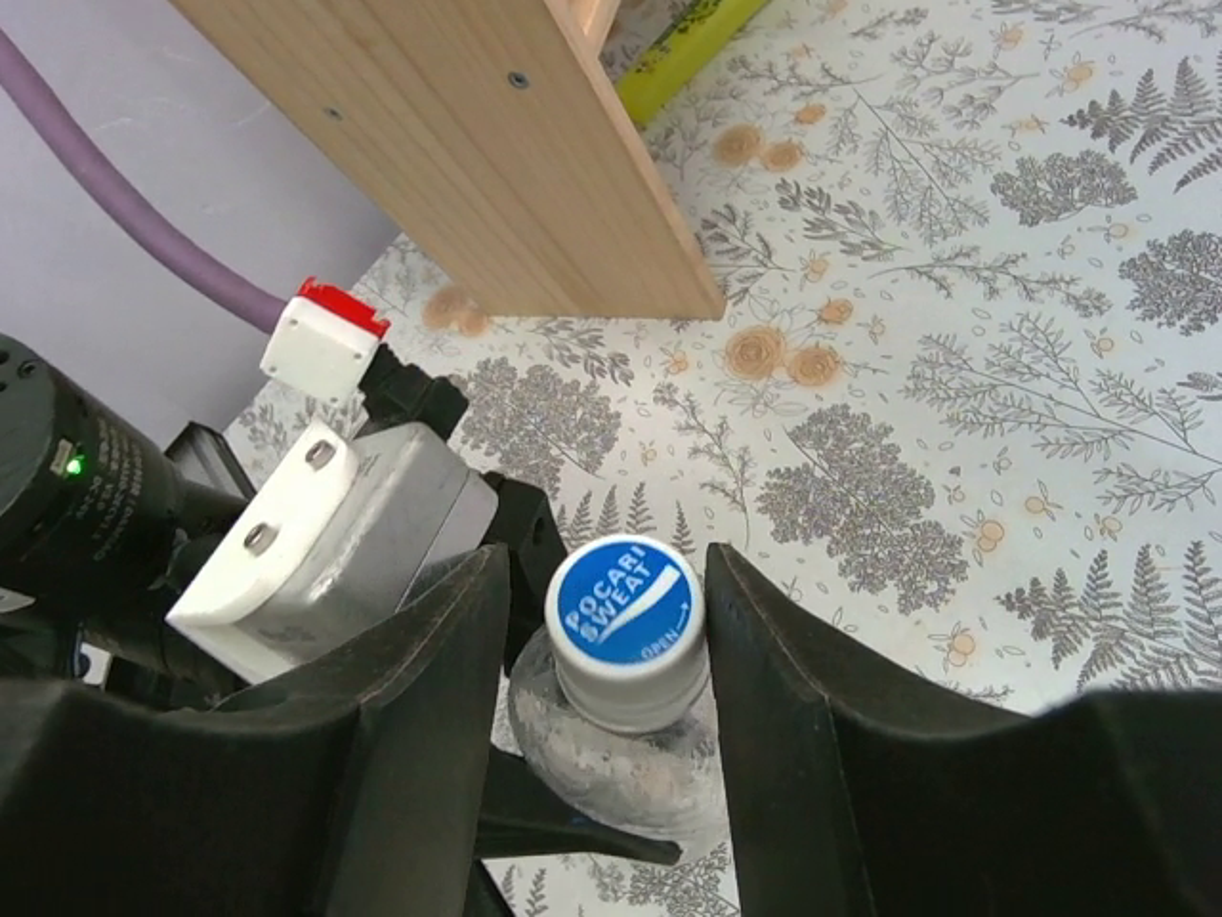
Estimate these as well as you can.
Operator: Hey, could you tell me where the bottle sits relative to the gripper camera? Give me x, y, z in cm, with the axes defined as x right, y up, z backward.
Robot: (0.0, -4.8, -14.5)
